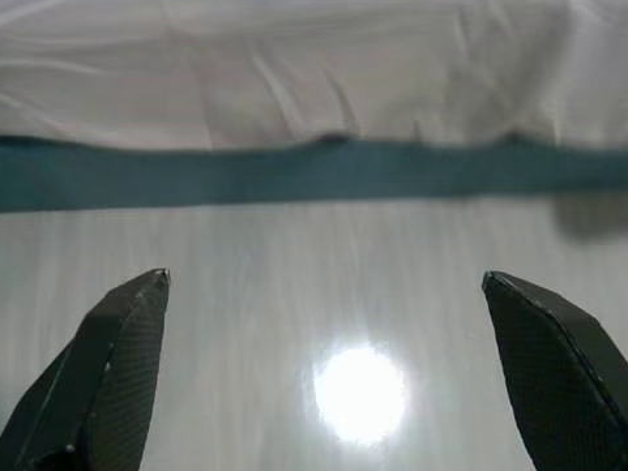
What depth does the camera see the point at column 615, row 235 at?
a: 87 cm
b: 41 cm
a: 87 cm
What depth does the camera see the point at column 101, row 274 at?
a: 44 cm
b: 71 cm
b: 71 cm
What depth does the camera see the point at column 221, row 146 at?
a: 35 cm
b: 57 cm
b: 57 cm
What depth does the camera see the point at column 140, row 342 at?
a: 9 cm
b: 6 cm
a: 9 cm
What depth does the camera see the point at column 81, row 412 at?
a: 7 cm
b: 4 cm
a: 7 cm
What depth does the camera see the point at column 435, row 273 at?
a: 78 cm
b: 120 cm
a: 78 cm
